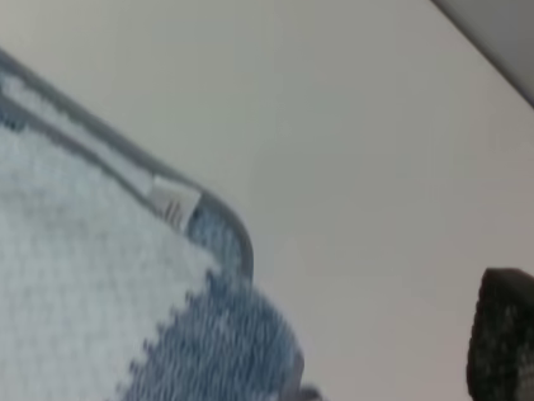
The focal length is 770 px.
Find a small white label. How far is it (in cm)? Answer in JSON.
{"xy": [175, 199], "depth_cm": 31.9}
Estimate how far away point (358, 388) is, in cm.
33.4
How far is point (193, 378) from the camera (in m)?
0.29
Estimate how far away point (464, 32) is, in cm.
40.1
